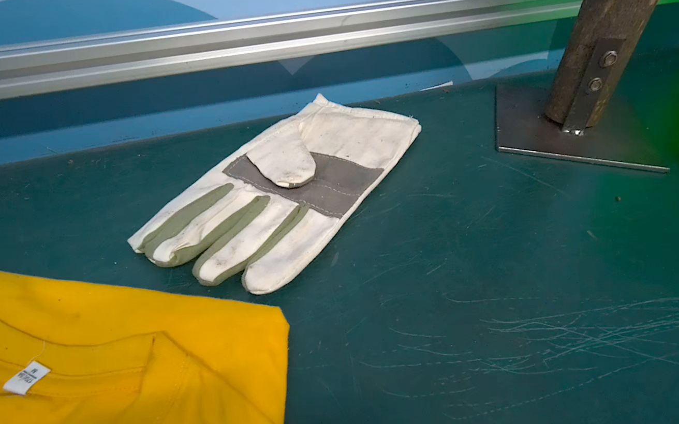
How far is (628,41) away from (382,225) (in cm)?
24.4

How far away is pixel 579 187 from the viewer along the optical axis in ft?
0.91

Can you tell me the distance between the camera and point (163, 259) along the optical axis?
0.724ft

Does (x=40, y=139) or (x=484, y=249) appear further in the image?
(x=40, y=139)

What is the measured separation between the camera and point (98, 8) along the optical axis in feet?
1.03

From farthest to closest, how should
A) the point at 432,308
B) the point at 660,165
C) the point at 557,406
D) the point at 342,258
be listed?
1. the point at 660,165
2. the point at 342,258
3. the point at 432,308
4. the point at 557,406

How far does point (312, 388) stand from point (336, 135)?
21.5cm

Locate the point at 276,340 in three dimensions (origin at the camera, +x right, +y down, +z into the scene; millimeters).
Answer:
(-34, 66, 185)

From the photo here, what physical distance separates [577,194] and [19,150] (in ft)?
1.64

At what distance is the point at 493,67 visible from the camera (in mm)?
443

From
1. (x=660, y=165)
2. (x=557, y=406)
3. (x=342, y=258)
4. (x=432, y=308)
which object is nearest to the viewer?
(x=557, y=406)

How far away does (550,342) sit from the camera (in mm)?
188

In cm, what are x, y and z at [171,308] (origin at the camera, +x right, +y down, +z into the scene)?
(-9.6, 5.2, 19.6)

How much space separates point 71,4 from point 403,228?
0.33 metres

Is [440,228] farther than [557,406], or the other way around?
[440,228]

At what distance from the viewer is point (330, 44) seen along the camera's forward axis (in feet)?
1.12

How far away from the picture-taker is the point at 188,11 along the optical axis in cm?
33.6

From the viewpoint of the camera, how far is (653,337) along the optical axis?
18.8 cm

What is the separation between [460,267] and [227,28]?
274mm

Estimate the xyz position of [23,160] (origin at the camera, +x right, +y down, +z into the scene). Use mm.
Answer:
(-305, -46, 342)

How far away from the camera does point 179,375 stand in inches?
6.69

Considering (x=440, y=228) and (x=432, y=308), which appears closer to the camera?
(x=432, y=308)

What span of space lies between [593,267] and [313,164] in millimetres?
210
